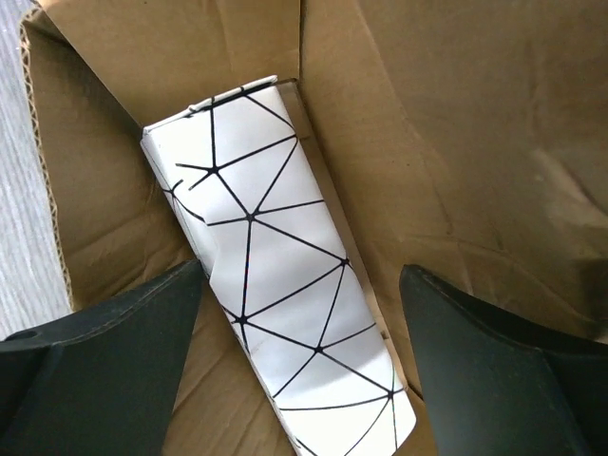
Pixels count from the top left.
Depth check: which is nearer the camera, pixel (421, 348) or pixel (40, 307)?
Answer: pixel (421, 348)
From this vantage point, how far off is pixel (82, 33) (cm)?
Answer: 10.0
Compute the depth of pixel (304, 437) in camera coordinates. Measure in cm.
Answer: 15.6
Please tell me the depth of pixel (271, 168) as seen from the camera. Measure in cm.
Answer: 13.3
